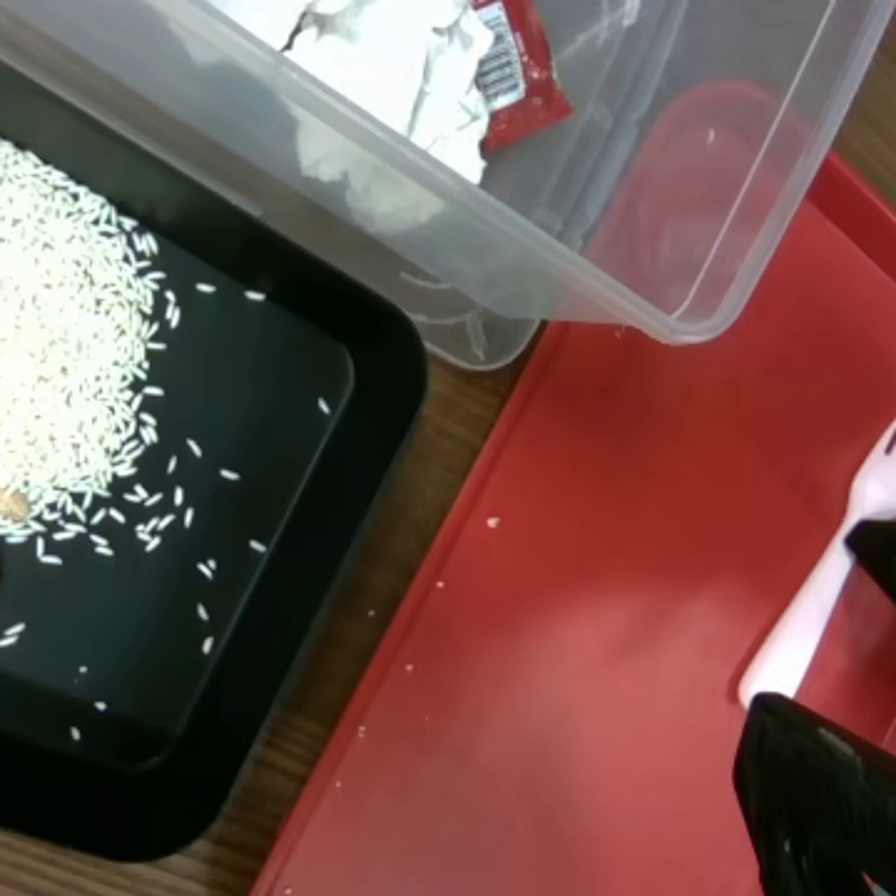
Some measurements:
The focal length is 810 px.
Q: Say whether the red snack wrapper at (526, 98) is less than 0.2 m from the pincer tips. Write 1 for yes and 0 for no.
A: 0
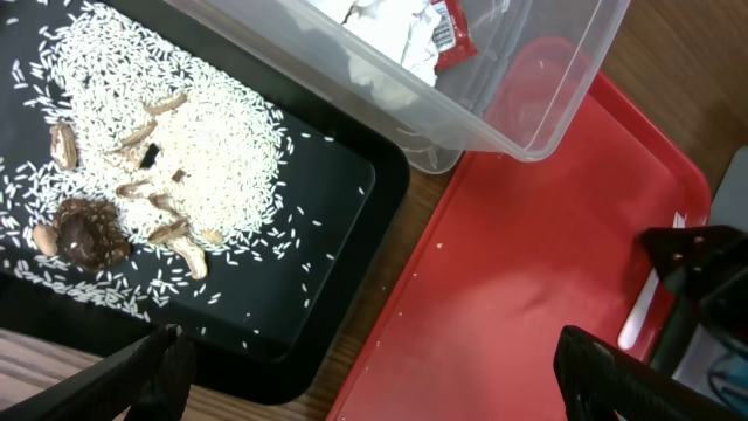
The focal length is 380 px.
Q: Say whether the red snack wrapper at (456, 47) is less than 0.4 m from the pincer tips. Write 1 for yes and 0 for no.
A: 1
